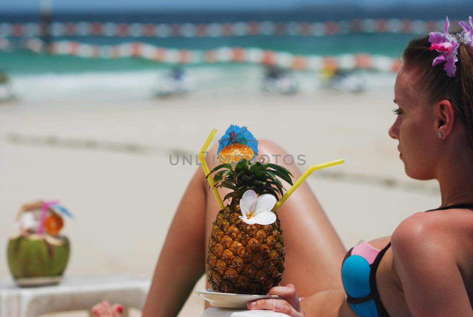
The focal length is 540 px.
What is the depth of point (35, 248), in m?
2.439
